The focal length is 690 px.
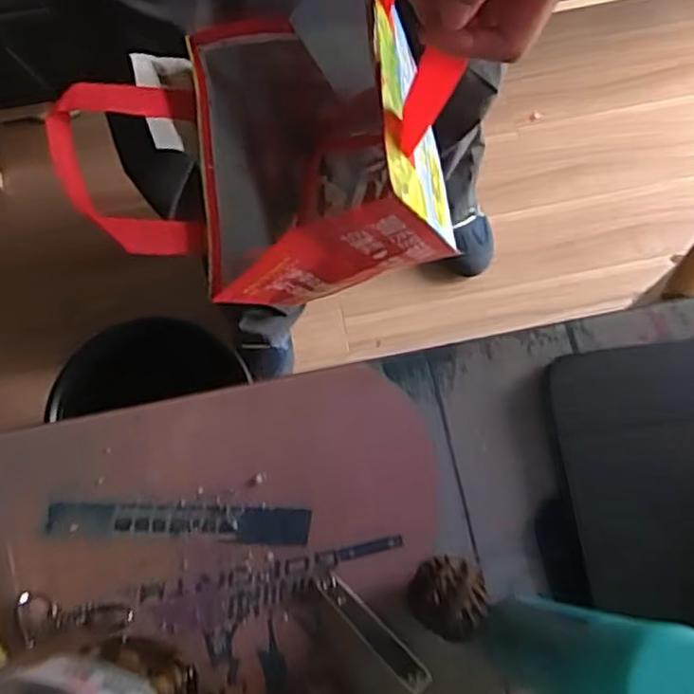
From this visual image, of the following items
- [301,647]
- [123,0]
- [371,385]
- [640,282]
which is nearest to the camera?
[301,647]

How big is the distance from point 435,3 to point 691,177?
1.146m

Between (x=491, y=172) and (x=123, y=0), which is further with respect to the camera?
(x=491, y=172)

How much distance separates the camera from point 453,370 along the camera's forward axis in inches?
16.81

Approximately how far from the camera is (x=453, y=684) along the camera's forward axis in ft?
1.246

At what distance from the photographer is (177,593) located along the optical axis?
38.9 cm

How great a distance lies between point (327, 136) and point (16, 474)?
499 millimetres

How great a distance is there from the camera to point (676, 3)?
4.830 ft

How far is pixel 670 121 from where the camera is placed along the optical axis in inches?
53.86

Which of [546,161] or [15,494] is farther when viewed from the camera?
[546,161]

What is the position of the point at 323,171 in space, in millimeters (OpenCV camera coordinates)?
(-26, -193, 756)

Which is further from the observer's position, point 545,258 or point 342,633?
point 545,258

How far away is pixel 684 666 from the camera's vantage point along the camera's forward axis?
0.676ft

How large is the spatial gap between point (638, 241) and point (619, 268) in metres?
0.066

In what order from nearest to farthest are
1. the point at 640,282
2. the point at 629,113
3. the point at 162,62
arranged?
the point at 162,62, the point at 640,282, the point at 629,113

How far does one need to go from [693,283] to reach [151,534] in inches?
16.43

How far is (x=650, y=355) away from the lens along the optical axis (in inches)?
16.69

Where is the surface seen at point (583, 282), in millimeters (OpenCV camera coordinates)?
(421, -116, 1224)

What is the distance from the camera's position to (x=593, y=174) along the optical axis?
1.318m

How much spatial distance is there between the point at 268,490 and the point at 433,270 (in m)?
0.870

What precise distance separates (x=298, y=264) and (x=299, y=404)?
0.140 metres

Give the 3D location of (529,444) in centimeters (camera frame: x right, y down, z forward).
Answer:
(10.9, 5.8, 41.0)

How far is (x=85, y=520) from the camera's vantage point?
400 mm
